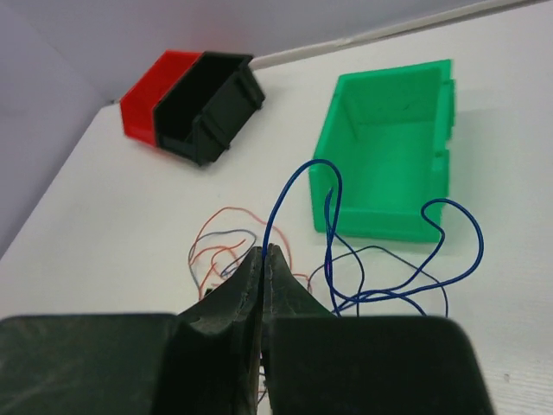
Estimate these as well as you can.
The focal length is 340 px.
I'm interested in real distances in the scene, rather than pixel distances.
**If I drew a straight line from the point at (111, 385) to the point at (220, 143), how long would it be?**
50.6 centimetres

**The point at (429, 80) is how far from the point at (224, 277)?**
31.6 centimetres

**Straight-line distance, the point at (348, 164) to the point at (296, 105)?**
18.3 centimetres

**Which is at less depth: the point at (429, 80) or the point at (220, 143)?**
the point at (429, 80)

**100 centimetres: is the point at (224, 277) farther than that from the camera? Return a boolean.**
false

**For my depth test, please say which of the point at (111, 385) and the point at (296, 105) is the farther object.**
the point at (296, 105)

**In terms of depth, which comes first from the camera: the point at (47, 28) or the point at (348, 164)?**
the point at (348, 164)

